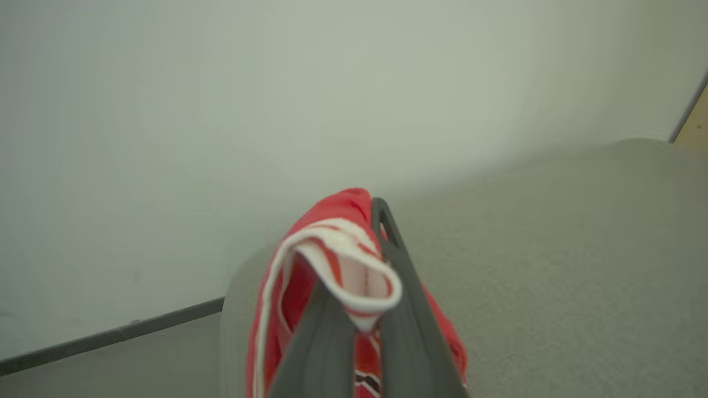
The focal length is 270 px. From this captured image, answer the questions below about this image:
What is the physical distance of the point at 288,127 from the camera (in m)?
0.509

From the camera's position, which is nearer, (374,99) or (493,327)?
(493,327)

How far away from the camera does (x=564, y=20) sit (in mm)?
549

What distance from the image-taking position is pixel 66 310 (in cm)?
57.5

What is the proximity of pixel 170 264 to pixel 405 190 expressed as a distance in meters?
0.567

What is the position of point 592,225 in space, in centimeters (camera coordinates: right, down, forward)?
(34.3, 0.8, 38.8)

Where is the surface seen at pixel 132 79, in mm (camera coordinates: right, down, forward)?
(-336, -213, 400)

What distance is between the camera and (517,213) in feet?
1.469

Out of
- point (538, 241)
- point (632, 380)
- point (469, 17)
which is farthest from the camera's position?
point (469, 17)

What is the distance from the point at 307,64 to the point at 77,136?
38.7cm

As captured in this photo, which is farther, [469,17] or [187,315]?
[187,315]

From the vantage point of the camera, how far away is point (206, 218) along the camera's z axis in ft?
1.849

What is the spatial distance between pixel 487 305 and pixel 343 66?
0.439m

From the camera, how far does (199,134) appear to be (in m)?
0.471

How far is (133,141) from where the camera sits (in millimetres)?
446

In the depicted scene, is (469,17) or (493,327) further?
(469,17)

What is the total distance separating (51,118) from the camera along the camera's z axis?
0.393 m

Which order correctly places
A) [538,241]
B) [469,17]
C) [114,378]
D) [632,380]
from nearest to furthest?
[632,380] < [538,241] < [469,17] < [114,378]

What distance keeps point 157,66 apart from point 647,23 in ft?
3.459

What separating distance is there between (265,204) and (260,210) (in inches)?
0.74

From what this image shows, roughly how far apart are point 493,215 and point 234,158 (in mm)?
475

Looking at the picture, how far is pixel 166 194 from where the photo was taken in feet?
1.679

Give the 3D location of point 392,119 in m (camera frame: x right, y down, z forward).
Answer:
(0.076, -0.207, 0.559)
